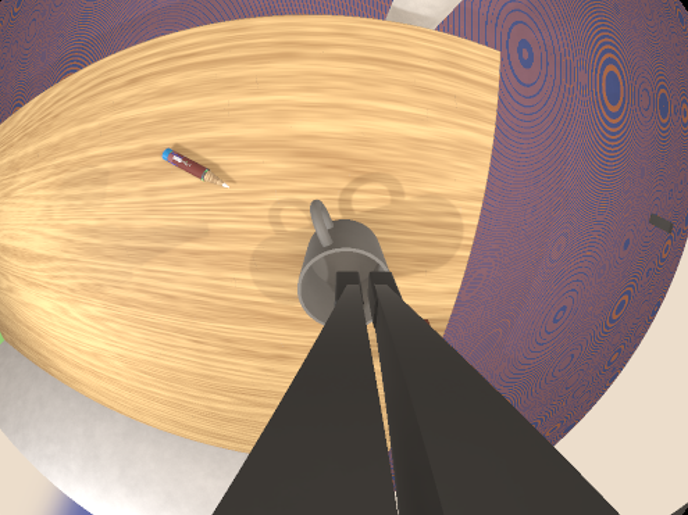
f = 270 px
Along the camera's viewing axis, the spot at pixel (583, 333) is 1.676m out.
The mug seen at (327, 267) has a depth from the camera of 0.313m.
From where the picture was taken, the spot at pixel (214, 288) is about 0.329m away.
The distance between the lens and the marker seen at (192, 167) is 0.248m.
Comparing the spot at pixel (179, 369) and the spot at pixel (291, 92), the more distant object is the spot at pixel (179, 369).
